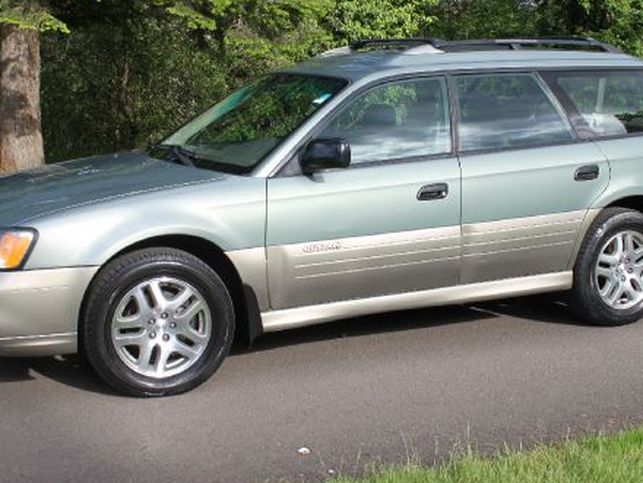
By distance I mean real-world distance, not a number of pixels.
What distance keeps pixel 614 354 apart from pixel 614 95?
181cm

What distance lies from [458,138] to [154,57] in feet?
46.2

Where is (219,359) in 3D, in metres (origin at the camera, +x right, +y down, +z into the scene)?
(-0.54, 0.62, 5.86)

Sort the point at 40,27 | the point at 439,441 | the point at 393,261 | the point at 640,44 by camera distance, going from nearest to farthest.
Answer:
the point at 439,441 < the point at 393,261 < the point at 40,27 < the point at 640,44

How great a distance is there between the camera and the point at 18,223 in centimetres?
550

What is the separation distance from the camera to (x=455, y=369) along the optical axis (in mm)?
6248

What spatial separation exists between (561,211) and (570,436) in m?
2.10

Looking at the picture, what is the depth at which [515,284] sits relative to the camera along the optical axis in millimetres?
6783

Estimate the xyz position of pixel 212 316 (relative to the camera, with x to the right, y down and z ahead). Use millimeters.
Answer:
(-573, 396, 5812)

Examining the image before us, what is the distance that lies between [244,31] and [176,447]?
9.20 meters

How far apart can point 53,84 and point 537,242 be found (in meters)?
15.8

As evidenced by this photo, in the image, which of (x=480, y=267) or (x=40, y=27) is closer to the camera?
(x=480, y=267)

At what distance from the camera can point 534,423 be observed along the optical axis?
17.4 ft

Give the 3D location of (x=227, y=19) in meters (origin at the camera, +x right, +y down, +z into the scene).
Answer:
(-1.12, -2.64, 13.12)

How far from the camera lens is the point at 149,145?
7156 millimetres

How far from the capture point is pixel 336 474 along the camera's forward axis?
15.1 feet

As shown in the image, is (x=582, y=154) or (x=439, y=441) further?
(x=582, y=154)

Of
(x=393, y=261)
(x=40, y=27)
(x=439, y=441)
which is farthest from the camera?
(x=40, y=27)

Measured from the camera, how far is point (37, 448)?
4948 millimetres

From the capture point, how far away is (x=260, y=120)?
260 inches

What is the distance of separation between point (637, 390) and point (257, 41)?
27.1ft

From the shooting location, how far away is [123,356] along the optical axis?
564cm

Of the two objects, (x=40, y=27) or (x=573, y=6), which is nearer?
(x=40, y=27)
